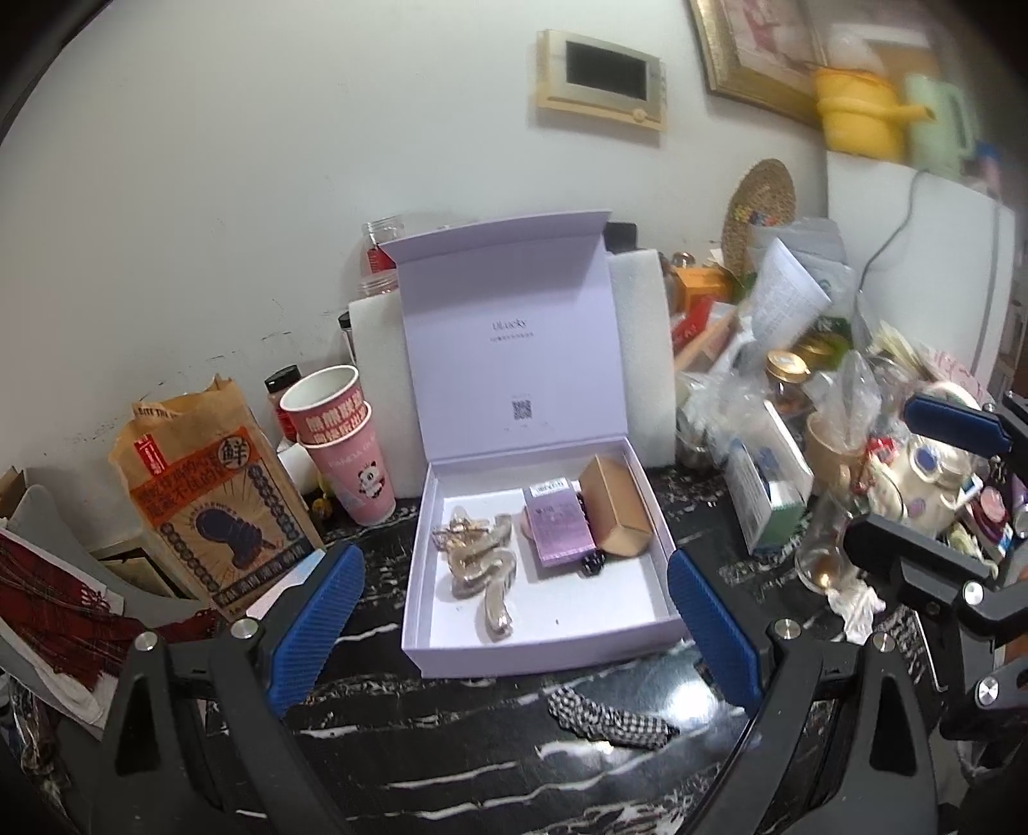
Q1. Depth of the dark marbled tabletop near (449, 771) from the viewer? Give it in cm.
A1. It's 21.6 cm away.

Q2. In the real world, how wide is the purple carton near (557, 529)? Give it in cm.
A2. It's about 5.4 cm across.

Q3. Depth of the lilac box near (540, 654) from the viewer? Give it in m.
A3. Around 0.263 m.

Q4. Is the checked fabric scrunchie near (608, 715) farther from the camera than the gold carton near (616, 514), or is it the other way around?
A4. I think the gold carton.

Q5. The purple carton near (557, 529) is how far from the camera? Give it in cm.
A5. About 35.9 cm.

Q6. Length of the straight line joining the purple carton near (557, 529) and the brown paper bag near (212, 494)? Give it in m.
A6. About 0.332 m apart.

